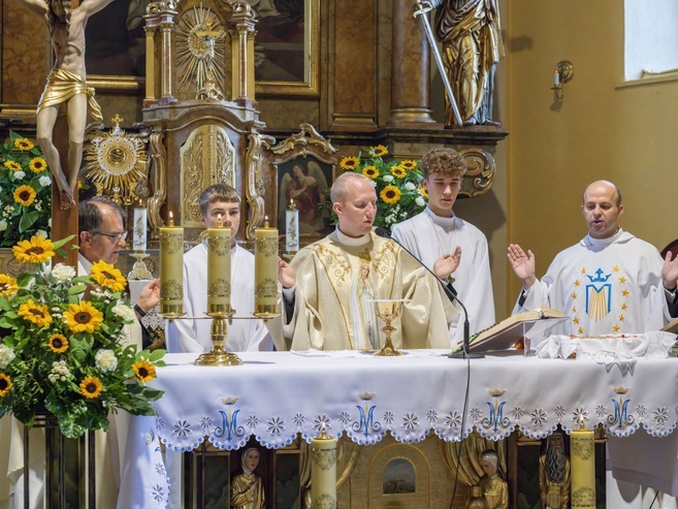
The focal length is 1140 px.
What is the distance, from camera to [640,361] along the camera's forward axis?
439cm

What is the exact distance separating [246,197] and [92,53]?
82.7 inches

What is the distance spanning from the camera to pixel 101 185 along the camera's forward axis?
28.3ft

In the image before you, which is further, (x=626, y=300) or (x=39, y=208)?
(x=39, y=208)

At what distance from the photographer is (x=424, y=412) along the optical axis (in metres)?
4.18

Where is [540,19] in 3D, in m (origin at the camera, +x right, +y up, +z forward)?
(1.89, 2.20, 10.67)

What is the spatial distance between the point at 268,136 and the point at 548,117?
293 centimetres

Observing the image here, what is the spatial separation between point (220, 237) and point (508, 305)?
705 cm

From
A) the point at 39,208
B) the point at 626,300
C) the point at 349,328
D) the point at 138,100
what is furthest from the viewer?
the point at 138,100

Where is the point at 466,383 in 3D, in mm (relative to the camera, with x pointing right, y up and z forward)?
(476, -479, 4233)

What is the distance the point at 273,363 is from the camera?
4183 mm

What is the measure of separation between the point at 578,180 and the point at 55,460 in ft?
23.8

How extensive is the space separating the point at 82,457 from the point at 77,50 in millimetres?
2331

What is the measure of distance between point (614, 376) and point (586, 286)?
216 centimetres

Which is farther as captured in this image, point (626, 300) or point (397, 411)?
point (626, 300)

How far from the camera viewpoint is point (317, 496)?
3985 mm

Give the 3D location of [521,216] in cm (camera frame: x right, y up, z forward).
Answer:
(175, 37, 1089)

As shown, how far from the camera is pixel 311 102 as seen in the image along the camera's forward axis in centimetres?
1036

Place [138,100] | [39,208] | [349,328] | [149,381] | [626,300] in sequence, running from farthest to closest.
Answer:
[138,100]
[39,208]
[626,300]
[349,328]
[149,381]

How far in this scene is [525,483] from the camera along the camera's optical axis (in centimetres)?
459

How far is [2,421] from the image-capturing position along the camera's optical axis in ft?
15.8

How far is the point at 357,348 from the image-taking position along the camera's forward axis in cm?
516

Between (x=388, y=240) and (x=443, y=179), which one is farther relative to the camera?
(x=443, y=179)
